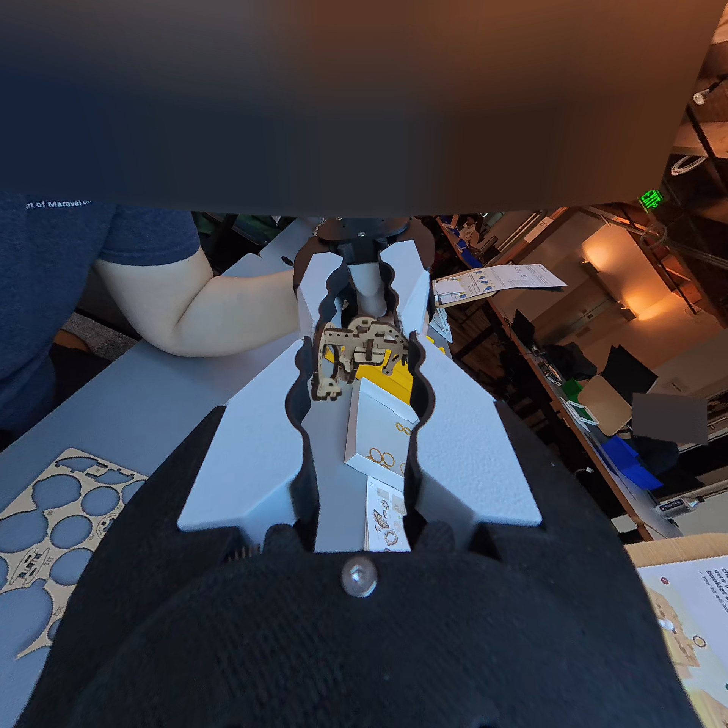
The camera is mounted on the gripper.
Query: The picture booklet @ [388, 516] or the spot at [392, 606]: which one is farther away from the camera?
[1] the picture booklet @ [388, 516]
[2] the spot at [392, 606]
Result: 1
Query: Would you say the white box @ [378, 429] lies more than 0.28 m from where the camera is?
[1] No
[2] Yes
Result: 2
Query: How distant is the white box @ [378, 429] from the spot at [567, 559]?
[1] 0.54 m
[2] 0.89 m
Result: 1
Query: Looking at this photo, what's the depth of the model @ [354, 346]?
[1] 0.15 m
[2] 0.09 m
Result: 1
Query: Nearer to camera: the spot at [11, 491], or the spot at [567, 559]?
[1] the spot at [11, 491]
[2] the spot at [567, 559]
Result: 2
